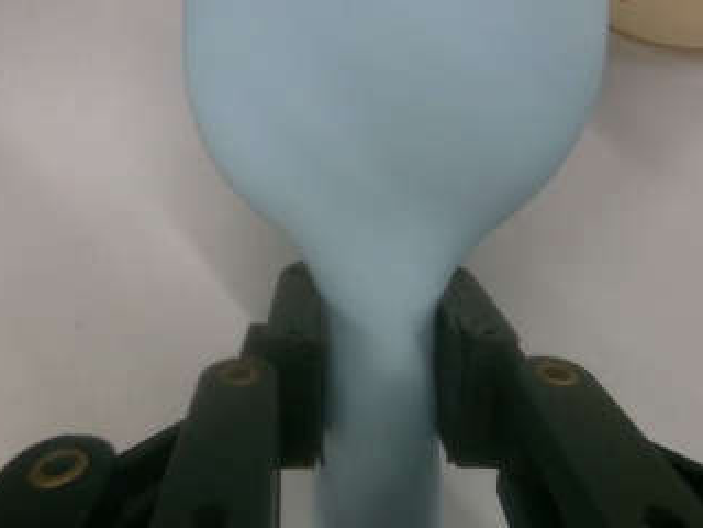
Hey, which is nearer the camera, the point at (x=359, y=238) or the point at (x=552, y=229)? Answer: The point at (x=359, y=238).
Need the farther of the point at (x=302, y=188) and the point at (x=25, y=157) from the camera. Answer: The point at (x=25, y=157).
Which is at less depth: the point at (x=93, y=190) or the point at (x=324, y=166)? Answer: The point at (x=324, y=166).
